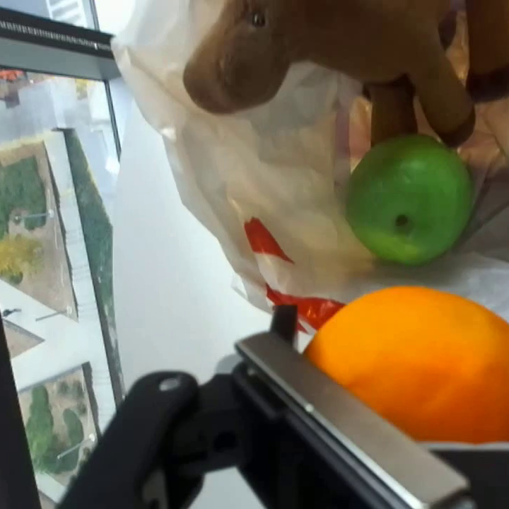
If arms enter from the left and right edges of the photo and the nearer arm always does the grasp, should the right arm take the brown toy animal? -> yes
Using clock directions with 12 straight ahead, is the brown toy animal nearer 3 o'clock or 9 o'clock for someone in front of the camera facing it? -> 9 o'clock
